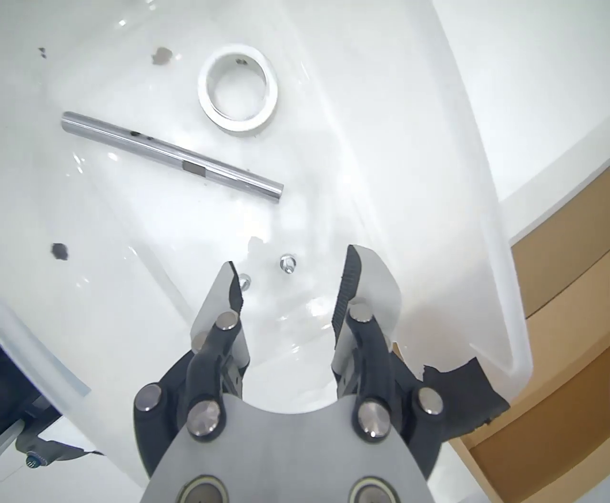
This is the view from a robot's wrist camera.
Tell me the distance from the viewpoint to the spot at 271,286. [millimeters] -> 192 mm.
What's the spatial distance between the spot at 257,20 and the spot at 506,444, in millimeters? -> 457 mm.
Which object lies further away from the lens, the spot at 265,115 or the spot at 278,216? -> The spot at 278,216.
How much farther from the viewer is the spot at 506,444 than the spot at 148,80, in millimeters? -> 75 mm.
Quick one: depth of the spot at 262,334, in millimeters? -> 202 mm.
